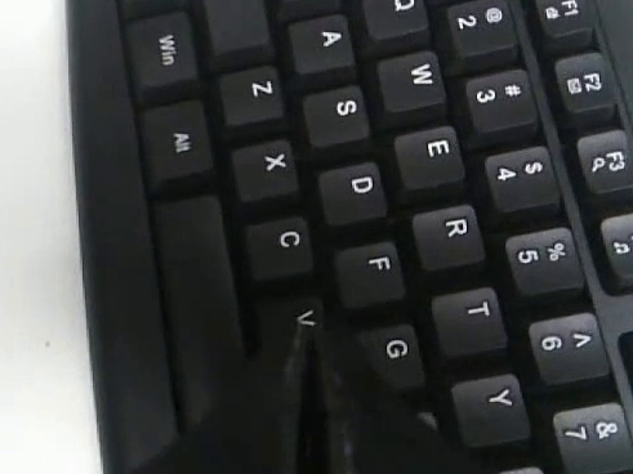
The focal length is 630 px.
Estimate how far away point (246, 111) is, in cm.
15.2
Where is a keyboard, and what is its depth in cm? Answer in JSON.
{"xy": [415, 138], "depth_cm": 14.8}
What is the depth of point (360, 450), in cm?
7.1
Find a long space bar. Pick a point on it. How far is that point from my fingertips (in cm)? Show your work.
Where the fingertips would meet: at (310, 400), depth ~ 12.0 cm
Long space bar: at (195, 265), depth ~ 14.8 cm
Ahead = object depth - fingertip depth = 14.8 - 12.0 = 2.8 cm
Right of the fingertips ~ -2.6 cm
Down from the fingertips ~ -2.3 cm
Straight-line distance = sqrt(ahead**2 + right**2 + down**2) = sqrt(2.8**2 + (-2.6)**2 + (-2.3)**2) = 4.5 cm
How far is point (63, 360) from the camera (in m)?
0.164
